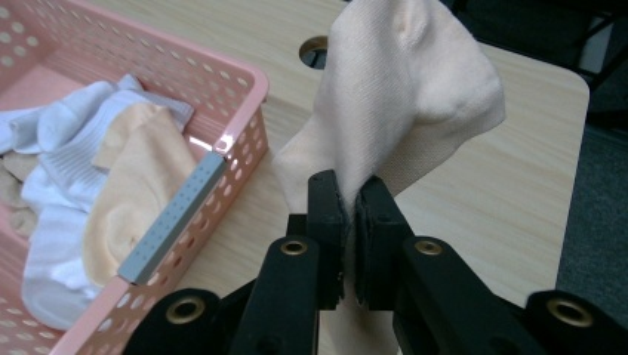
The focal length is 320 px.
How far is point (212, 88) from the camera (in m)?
0.249
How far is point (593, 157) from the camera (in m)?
0.997
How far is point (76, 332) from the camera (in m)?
0.144
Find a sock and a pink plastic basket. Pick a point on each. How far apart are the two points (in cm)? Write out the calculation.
Sock: at (144, 153), depth ≈ 23.3 cm
Pink plastic basket: at (70, 46), depth ≈ 32.0 cm
Difference in the image plane ≈ 16.6 cm
Depth difference = 32.0 - 23.3 = 8.7 cm
Total distance = √(difference in the image plane² + depth difference²) = √(16.6² + 8.7²) = 18.7 cm
